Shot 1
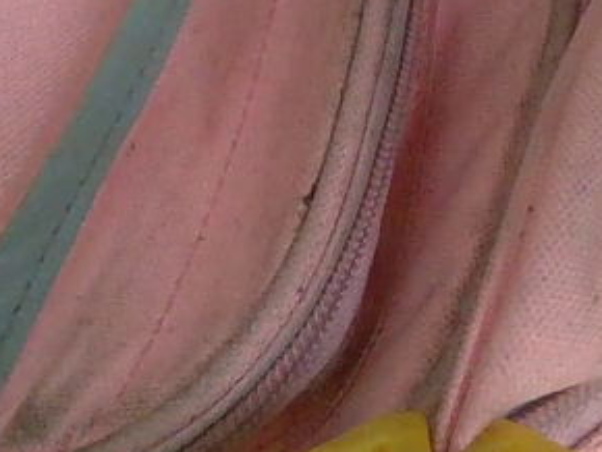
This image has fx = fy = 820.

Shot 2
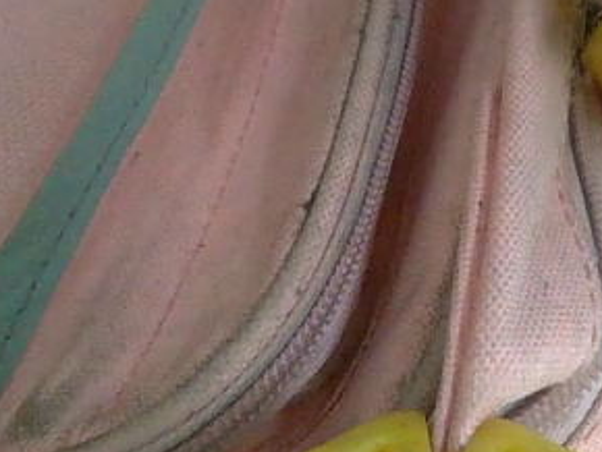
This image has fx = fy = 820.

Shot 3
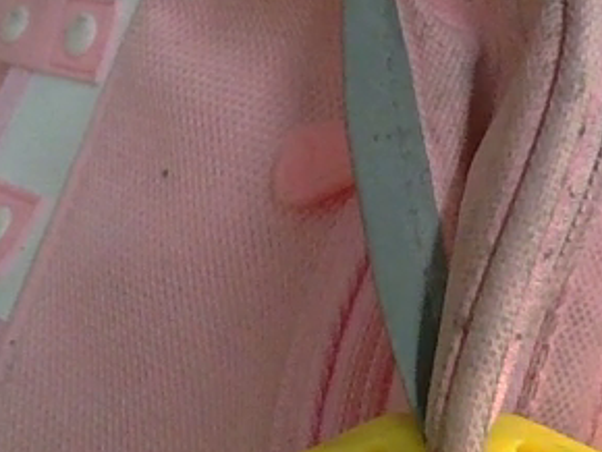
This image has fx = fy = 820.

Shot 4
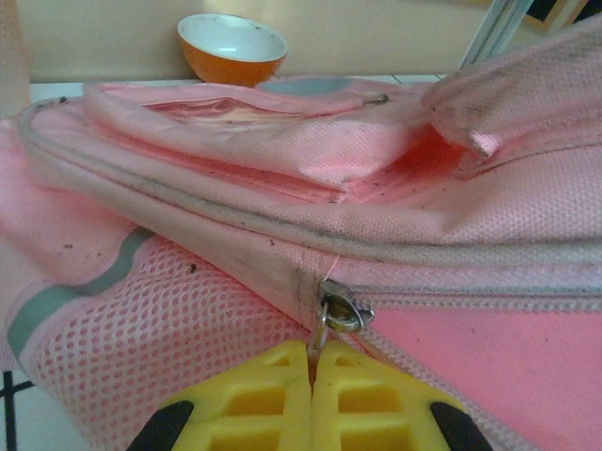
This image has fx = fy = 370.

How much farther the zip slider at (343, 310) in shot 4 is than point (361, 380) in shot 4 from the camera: 2.5 cm.
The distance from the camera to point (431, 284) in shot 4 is 9.8 cm.
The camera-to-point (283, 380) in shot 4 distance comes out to 7.2 cm.
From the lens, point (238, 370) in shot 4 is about 7.6 cm away.
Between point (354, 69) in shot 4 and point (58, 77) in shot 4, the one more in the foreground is point (58, 77) in shot 4.
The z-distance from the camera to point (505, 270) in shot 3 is 8.4 cm.
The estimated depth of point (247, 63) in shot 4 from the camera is 36.4 cm.
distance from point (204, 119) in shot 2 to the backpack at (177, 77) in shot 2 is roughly 1.2 cm
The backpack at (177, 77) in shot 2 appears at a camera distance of 14.6 cm.
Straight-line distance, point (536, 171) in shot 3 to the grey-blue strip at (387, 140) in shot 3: 2.3 cm.
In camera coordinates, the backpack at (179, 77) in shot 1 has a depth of 14.1 cm.
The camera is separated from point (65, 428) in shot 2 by 11.4 cm.
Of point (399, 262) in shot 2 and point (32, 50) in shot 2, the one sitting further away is point (32, 50) in shot 2.
